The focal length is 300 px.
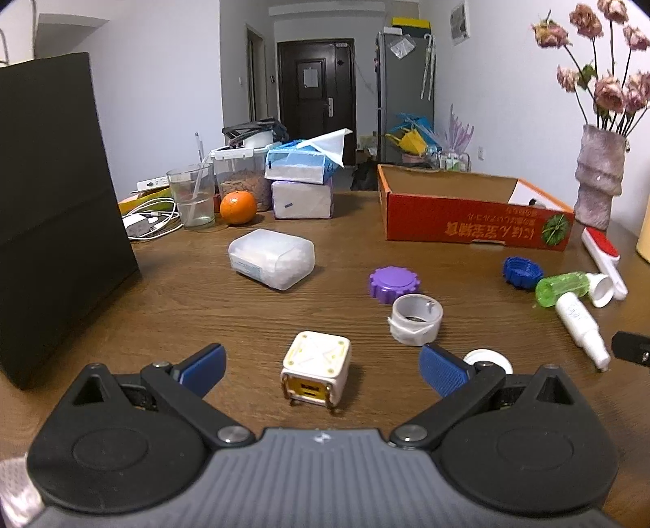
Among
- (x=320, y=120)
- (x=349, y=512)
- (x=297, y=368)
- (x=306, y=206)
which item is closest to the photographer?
(x=349, y=512)

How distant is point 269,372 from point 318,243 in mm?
239

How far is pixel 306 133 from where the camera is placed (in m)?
4.392

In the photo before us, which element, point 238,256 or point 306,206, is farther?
point 306,206

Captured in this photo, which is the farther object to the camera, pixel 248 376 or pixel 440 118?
pixel 440 118

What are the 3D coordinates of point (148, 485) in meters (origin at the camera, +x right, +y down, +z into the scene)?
(-0.032, 0.039, 0.038)

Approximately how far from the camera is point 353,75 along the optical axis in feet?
12.769

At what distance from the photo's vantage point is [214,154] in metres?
0.505

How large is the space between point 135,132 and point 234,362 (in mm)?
3171

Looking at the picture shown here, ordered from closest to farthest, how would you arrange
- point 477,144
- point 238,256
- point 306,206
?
point 238,256 < point 306,206 < point 477,144

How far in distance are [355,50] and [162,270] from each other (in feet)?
15.461

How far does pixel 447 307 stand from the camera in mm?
292

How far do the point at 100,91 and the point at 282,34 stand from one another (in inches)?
110.82

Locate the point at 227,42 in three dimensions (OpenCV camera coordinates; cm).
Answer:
(-91.0, -217.4, 217.2)

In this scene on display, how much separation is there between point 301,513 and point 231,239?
0.453 meters

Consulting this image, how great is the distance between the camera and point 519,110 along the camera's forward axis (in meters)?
1.148

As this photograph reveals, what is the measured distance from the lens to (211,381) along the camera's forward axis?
11.9cm

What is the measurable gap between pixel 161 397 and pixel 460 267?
1.204 ft

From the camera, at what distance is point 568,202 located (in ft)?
2.910

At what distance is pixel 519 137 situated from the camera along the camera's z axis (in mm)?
1210

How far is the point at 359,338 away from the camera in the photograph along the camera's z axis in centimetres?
25.9

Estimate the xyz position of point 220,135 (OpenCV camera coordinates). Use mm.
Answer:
(-938, -1232, 2457)

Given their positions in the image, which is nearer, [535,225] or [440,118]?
[535,225]
